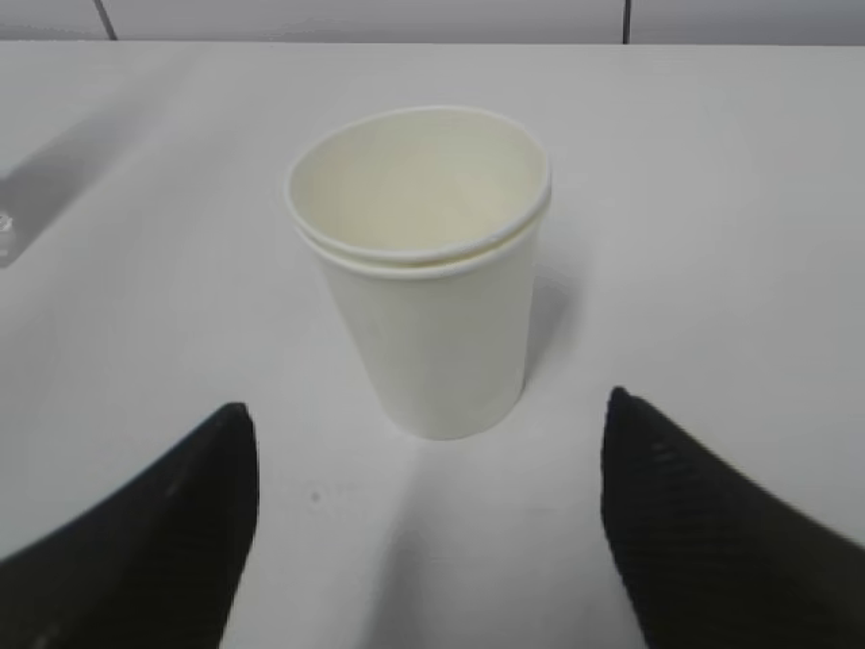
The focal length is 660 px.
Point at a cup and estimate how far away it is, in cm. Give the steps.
Pixel: (419, 203)
Edge pixels: (383, 114), (519, 394)
Size in the image = √((519 − 383)² + (394 − 114)²) = 311 px
Physical size ≈ 10.2 cm
Distance = focal length × physical size / size in the image = 660 × 10.2 / 311 = 21.6 cm
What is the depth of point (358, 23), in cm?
48.8
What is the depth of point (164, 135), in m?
0.414
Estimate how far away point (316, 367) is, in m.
0.257
